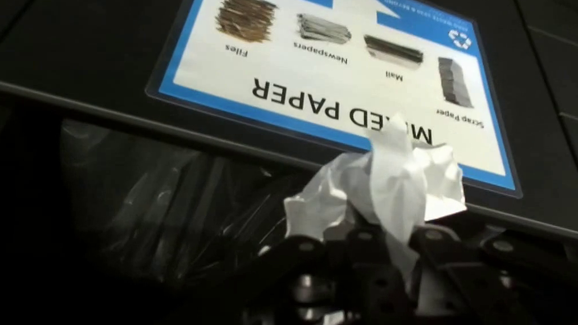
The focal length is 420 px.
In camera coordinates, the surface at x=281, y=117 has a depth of 296 millimetres.
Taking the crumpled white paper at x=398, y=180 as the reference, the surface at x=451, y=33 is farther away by 279 millimetres.
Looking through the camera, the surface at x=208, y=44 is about 312 millimetres away.
